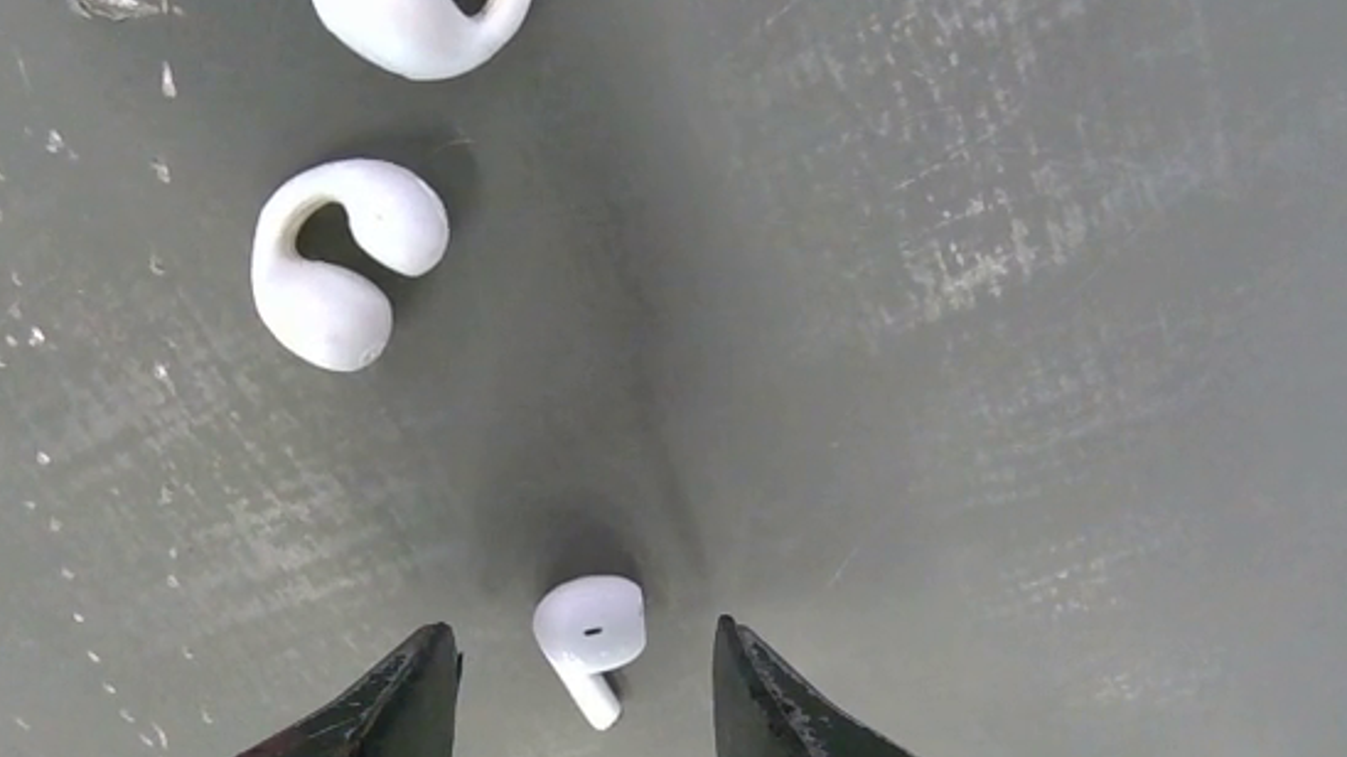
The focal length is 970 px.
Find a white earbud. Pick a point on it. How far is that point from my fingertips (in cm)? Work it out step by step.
Where the fingertips would meet: at (585, 643), depth ≈ 14.9 cm
White earbud: at (323, 308), depth ≈ 12.4 cm
Forward = object depth - fingertip depth = 12.4 - 14.9 = -2.5 cm
Right of the fingertips ≈ -3.3 cm
Down from the fingertips ≈ -4.6 cm
Distance = sqrt(forward^2 + right^2 + down^2) = sqrt((-2.5)^2 + (-3.3)^2 + (-4.6)^2) = 6.2 cm
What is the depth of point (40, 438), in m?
0.147
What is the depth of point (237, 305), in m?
0.136
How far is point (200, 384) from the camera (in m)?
0.142
